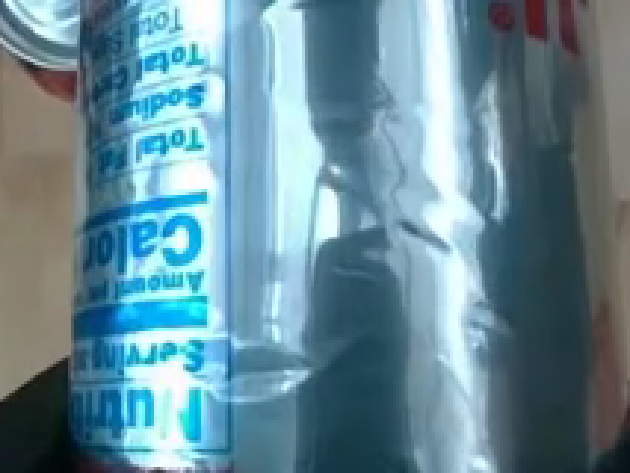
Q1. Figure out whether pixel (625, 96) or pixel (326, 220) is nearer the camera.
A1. pixel (326, 220)

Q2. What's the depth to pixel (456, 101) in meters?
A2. 0.078m

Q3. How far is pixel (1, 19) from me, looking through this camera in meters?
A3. 0.179m

